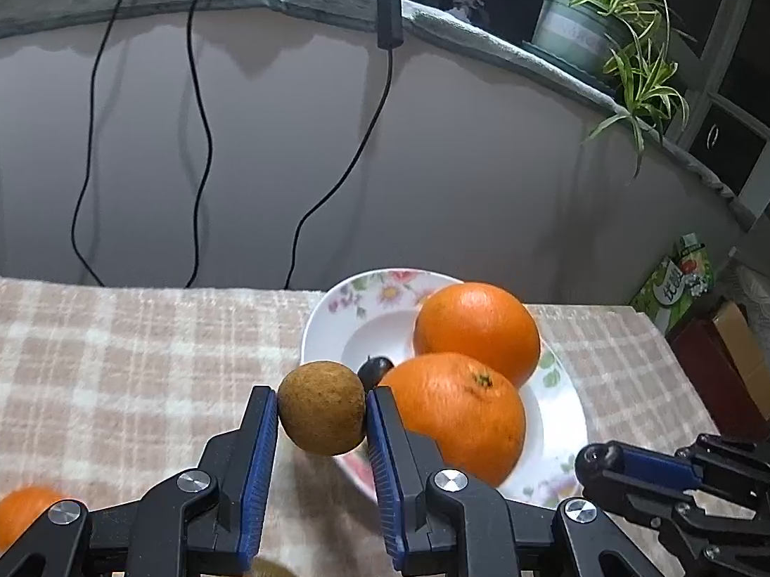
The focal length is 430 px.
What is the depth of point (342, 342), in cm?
23.5
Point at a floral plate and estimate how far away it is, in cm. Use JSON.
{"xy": [567, 419], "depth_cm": 22.5}
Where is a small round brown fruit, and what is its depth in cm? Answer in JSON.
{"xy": [321, 408], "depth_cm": 11.4}
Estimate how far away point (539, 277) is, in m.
0.62
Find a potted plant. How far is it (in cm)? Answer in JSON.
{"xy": [605, 11], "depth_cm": 37.1}
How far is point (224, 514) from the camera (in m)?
0.07
